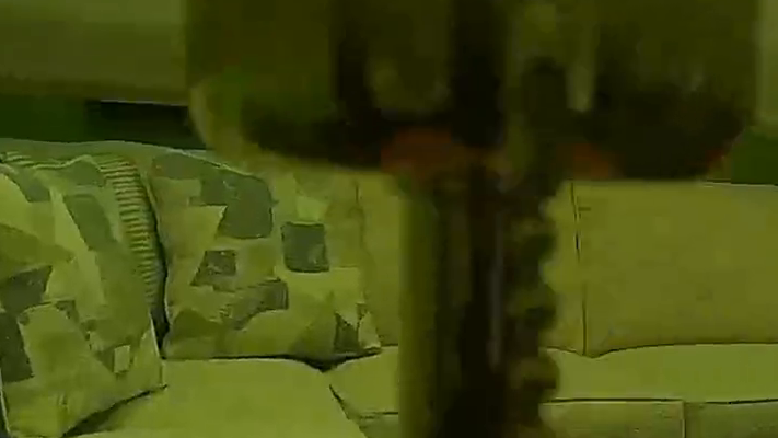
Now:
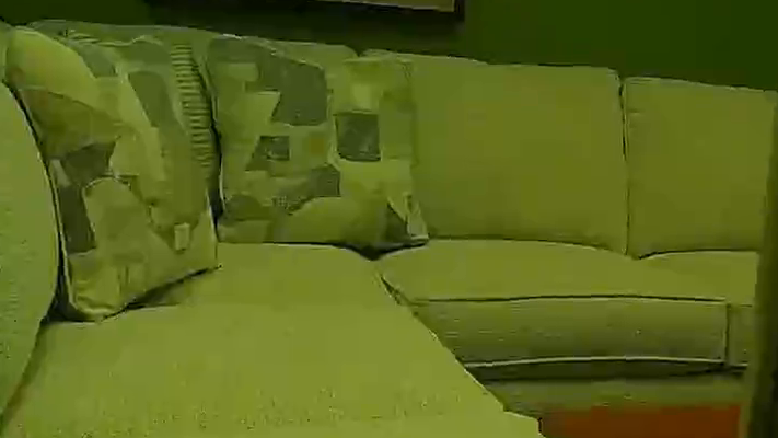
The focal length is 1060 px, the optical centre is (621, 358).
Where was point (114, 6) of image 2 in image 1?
[59, 122]
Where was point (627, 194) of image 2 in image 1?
[582, 292]
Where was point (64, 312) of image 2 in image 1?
out of view
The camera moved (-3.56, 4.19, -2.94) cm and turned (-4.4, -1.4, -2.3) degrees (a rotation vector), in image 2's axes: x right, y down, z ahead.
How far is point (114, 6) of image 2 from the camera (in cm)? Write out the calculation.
In image 1: (59, 122)
Lens distortion: too large to triangulate
Estimated depth ≈ 235.6 cm
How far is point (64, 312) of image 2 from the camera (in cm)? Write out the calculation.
In image 1: out of view, so can't triangulate
Estimated depth ≈ 155.2 cm
